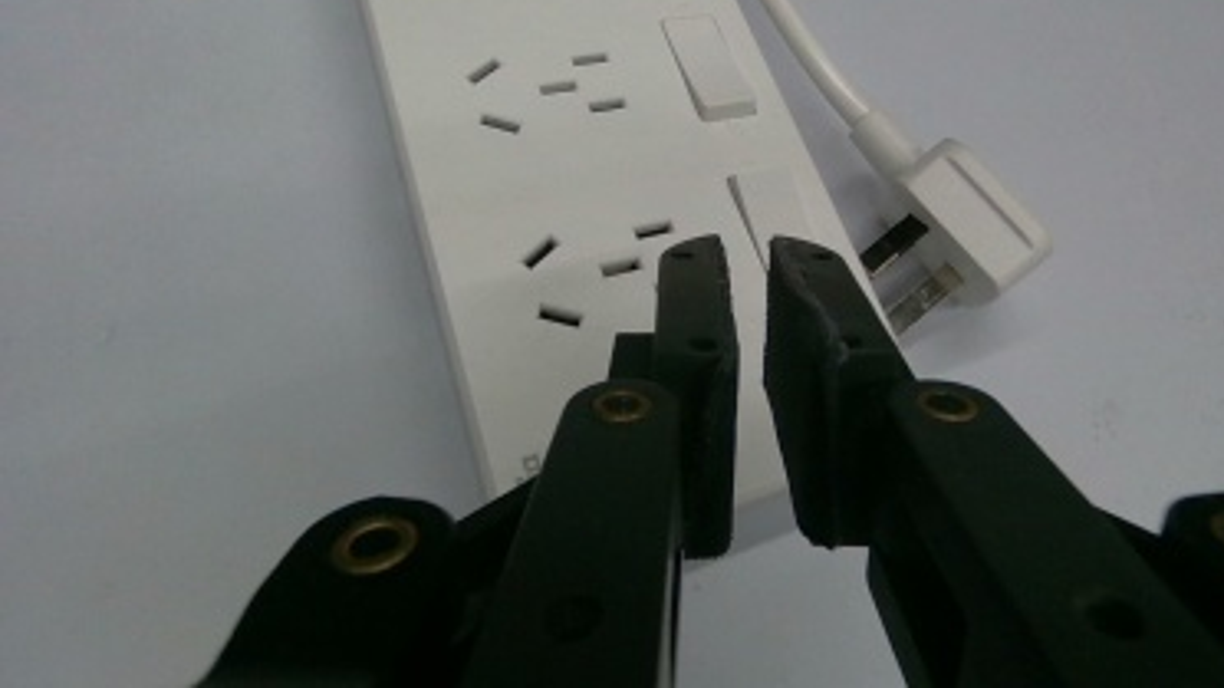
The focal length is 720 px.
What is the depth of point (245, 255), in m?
0.149
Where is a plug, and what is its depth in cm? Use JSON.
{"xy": [972, 235], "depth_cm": 15.7}
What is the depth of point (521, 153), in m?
0.147
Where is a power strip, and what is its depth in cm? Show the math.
Location: (597, 136)
Opposite edges: (423, 231), (796, 137)
Span in the image = sqrt((796 - 423)^2 + (231 - 137)^2) = 385 px
Physical span: about 8.4 cm
Depth = focal length * physical span / span in the image = 720 * 8.4 / 385 = 15.7 cm
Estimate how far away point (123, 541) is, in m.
0.125
